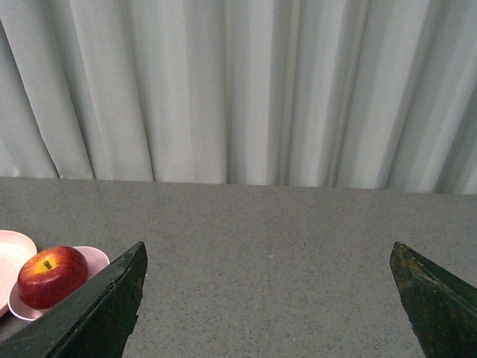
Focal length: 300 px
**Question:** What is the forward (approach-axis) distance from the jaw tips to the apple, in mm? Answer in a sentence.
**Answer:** The apple lies ahead of the gripper tips, along the gripper axis, by 185 mm.

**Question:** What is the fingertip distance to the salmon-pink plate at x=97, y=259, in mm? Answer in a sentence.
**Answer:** The salmon-pink plate at x=97, y=259 sits 414 mm from the gripper's fingertips.

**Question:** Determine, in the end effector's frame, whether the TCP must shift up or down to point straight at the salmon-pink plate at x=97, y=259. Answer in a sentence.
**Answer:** To aim directly at the salmon-pink plate at x=97, y=259, the end effector must shift, in its own frame, down.

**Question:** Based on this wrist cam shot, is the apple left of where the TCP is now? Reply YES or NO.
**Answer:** YES

